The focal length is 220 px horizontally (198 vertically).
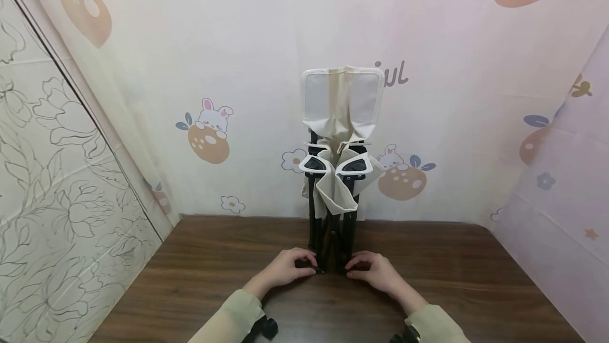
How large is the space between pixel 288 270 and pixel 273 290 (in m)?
0.078

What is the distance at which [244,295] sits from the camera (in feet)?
1.519

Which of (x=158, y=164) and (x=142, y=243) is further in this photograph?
(x=158, y=164)

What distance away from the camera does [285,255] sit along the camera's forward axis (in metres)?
0.551

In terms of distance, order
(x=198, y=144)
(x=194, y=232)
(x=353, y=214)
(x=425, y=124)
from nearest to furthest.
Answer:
1. (x=353, y=214)
2. (x=425, y=124)
3. (x=198, y=144)
4. (x=194, y=232)

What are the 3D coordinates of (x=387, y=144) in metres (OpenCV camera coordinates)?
(0.243, -0.082, 0.593)

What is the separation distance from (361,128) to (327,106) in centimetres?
7.9

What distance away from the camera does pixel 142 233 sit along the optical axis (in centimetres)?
59.6

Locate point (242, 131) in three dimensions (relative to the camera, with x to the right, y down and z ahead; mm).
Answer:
(-143, -118, 580)

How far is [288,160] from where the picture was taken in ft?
2.083

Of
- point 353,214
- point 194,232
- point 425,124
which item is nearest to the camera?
point 353,214

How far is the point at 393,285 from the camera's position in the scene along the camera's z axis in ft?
1.559

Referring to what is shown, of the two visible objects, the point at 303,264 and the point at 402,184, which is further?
the point at 402,184

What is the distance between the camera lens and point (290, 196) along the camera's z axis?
716mm

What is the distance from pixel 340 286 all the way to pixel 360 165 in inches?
13.90

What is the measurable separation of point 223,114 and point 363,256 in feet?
1.729

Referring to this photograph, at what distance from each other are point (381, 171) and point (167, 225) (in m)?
0.683

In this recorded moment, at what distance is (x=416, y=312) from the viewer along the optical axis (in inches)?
16.84

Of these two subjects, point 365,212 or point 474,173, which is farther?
point 365,212

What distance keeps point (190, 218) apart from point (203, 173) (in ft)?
0.730

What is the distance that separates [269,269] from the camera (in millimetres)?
515

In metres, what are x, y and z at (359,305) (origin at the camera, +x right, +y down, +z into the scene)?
(0.143, 0.333, 0.502)

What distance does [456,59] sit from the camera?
0.499 meters
